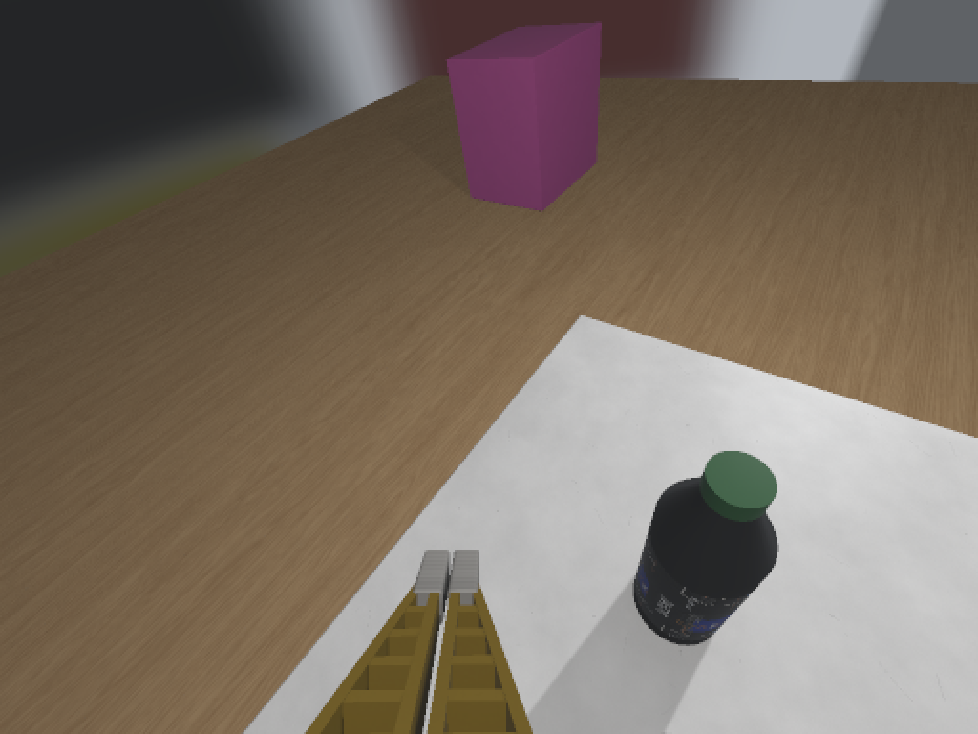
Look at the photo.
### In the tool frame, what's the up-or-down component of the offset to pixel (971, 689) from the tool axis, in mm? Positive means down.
156

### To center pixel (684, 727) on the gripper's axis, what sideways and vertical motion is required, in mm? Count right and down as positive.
(138, 186)

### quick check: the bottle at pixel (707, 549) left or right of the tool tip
right

